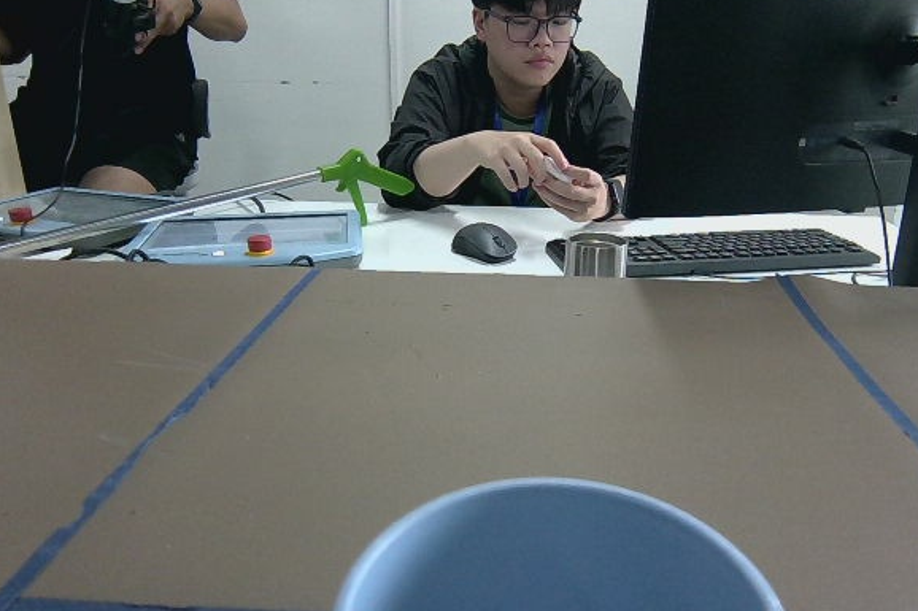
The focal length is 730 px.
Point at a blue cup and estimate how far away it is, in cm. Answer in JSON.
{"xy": [526, 583], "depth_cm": 16.9}
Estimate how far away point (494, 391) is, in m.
0.438
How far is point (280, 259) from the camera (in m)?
0.895
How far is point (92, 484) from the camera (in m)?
0.342
